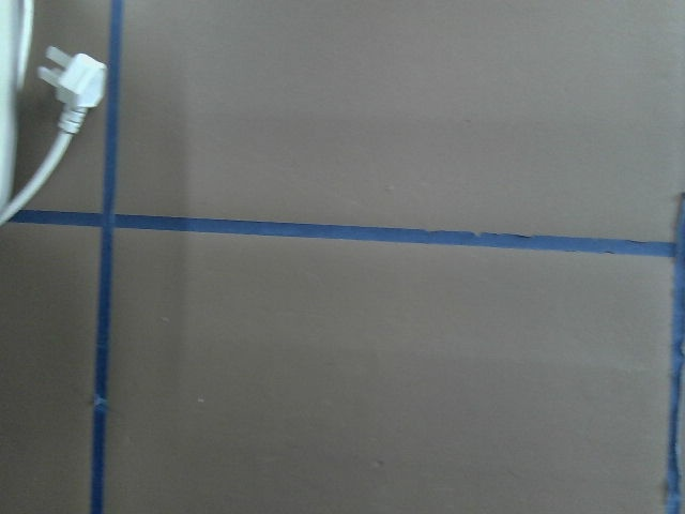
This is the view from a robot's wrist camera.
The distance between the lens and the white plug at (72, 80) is 0.346m.
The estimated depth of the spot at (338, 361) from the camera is 0.352m.
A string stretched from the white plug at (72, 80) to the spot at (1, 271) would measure 0.155m.
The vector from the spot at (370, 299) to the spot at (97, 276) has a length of 0.204m.
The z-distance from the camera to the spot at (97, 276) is 0.371m.
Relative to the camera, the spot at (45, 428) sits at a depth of 0.372m.
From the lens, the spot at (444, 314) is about 0.346m away.
